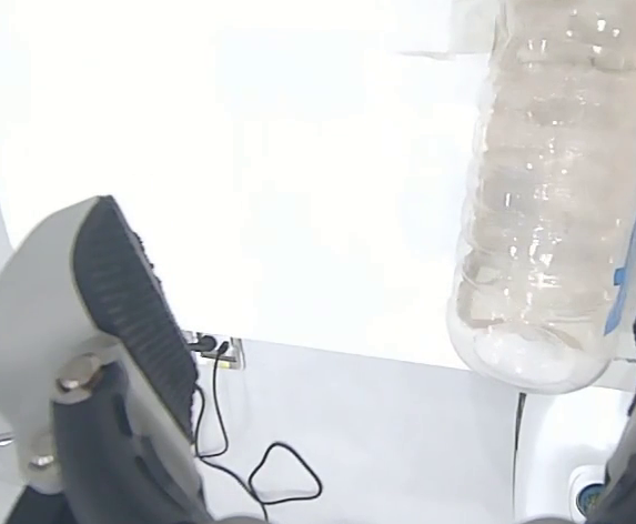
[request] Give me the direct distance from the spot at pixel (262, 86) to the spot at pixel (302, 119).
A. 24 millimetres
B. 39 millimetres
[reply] A. 24 millimetres
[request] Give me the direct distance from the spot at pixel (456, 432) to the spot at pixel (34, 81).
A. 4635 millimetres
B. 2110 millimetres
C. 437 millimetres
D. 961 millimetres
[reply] D. 961 millimetres
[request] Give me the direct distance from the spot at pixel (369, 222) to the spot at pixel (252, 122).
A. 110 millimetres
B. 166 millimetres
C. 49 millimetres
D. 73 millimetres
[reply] D. 73 millimetres
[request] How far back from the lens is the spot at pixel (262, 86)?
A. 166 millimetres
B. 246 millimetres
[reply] B. 246 millimetres
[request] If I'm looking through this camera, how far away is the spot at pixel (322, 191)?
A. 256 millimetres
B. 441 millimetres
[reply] A. 256 millimetres
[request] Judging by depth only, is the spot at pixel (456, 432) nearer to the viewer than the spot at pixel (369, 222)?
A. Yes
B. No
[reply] B. No
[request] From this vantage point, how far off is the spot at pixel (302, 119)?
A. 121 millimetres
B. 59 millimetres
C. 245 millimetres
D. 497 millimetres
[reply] C. 245 millimetres
